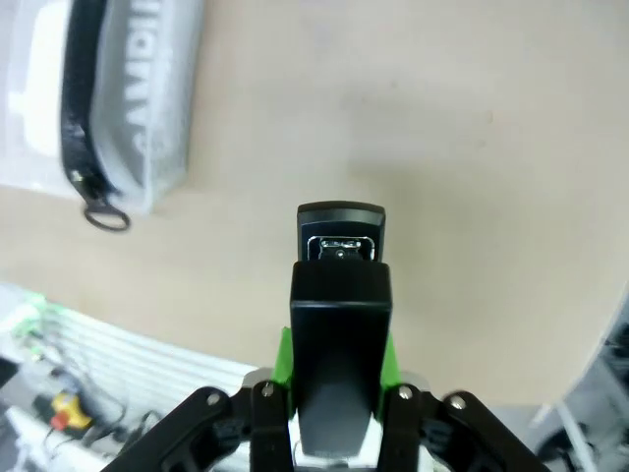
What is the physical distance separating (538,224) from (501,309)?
8.3cm

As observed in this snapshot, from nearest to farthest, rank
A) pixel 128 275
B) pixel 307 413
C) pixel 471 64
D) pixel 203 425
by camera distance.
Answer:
pixel 203 425 → pixel 307 413 → pixel 471 64 → pixel 128 275

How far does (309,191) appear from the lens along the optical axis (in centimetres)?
27.9

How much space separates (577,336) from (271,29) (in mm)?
393

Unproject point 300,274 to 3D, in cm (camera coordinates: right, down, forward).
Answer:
(-0.2, 0.8, 10.6)

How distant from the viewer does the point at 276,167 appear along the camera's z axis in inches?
10.89

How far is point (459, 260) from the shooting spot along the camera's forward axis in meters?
0.278

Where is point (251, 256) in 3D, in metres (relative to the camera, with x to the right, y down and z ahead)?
(-0.051, 0.008, 0.316)

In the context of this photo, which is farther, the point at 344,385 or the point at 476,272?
the point at 476,272

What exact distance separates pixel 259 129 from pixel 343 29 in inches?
3.92

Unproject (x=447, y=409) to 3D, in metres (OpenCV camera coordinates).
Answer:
(0.041, 0.048, 0.093)

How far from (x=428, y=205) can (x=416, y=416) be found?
20.2 cm

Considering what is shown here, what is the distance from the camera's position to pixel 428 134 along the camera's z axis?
0.244 metres

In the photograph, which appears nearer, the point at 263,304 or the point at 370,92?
the point at 370,92

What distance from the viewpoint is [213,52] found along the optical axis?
9.80 inches

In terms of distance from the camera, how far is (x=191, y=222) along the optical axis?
1.039 ft

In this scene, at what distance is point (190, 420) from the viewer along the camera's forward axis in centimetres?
8.8

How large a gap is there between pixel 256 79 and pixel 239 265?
164 mm

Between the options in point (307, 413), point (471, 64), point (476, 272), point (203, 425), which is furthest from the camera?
point (476, 272)

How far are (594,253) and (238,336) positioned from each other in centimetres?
35.6

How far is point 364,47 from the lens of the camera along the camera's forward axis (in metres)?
0.228

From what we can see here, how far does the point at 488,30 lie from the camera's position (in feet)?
0.667
